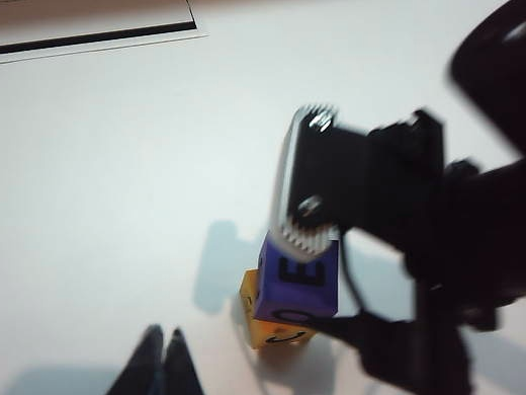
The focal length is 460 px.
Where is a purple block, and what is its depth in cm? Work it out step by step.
Pixel: (295, 290)
Edge pixels: (259, 277), (337, 284)
Size in the image = sqrt((337 - 259)^2 + (284 - 277)^2) = 78 px
Physical size ≈ 5.3 cm
Depth = focal length * physical size / size in the image = 460 * 5.3 / 78 = 31.3 cm
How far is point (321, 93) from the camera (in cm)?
54.7
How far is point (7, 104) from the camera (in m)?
0.513
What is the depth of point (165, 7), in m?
0.615
